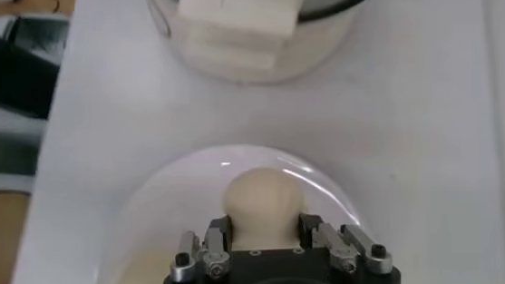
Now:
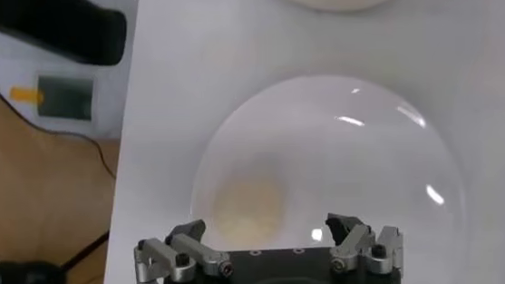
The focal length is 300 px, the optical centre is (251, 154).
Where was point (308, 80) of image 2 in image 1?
[225, 150]
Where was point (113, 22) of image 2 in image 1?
hidden
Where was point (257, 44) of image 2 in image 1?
[178, 114]
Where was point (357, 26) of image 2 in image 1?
[277, 97]
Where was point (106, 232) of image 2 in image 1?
out of view
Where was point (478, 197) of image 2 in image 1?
[401, 264]
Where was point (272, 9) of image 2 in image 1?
[194, 81]
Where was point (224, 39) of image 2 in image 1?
[145, 109]
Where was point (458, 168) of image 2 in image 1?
[379, 235]
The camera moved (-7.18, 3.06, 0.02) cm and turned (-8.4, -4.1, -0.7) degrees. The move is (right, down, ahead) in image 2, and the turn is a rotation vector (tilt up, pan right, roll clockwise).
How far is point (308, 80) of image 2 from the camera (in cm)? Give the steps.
Match in image 1: (225, 150)
Lens distortion: small
Corrected for the turn = (225, 150) rotated by (8.4, 4.1, 0.7) degrees = (247, 105)
Shift in x = 247 − 308 = -61 px
Pixels from centre = 247 − 251 = -4 px
Depth = (focal length × move right − pixels from centre × move ahead) / shift = (300 × (-7.18) − (-4) × 0.02) / (-61) = (-2154 − (-0.08)) / (-61) = -2153.92 / (-61) = 35.3 cm
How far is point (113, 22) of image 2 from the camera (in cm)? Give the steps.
Match in image 1: hidden, so can't triangulate
Estimated depth ≈ 87.6 cm
